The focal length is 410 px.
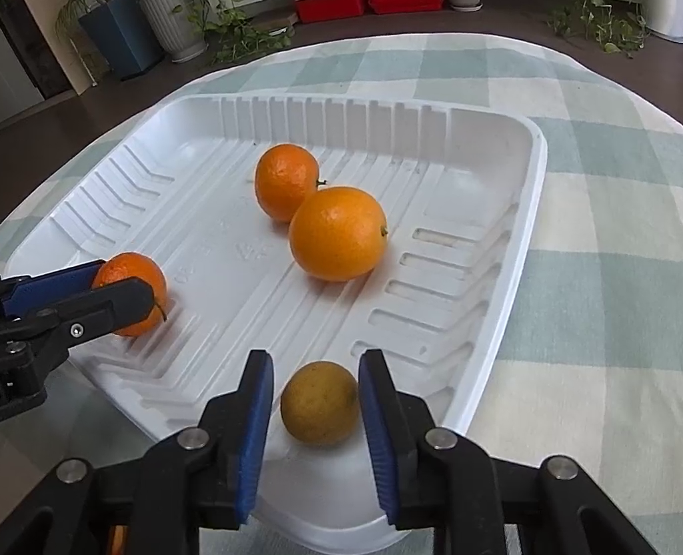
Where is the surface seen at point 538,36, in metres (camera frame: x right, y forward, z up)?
(0.790, 1.260, 0.922)

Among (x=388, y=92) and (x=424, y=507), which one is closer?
(x=424, y=507)

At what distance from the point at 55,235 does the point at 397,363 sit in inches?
9.27

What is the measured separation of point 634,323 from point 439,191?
0.370 ft

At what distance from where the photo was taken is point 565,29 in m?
1.25

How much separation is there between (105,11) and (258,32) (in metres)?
0.97

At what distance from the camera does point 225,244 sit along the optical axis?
0.686ft

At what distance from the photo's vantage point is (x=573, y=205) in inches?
6.79

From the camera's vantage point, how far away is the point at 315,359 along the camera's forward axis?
157mm

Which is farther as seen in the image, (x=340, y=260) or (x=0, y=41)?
(x=0, y=41)

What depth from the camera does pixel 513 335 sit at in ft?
0.47

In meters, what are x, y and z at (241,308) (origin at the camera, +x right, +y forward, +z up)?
(-0.045, 0.180, -0.014)

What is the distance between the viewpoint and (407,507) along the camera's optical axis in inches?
2.68

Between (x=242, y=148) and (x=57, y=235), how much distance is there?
14.4 centimetres

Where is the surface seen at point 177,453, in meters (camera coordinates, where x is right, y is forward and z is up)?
(-0.033, 0.074, -0.037)

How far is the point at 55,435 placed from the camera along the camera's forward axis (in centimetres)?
15.5

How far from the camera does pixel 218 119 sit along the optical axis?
0.897 ft

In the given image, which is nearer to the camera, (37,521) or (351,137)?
(37,521)

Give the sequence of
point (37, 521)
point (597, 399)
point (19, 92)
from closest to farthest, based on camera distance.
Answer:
1. point (37, 521)
2. point (597, 399)
3. point (19, 92)

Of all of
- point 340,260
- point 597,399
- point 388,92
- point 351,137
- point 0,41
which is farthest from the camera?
point 0,41

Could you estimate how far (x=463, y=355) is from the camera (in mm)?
118

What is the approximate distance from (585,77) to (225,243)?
0.917ft

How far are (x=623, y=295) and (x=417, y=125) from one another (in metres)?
0.13
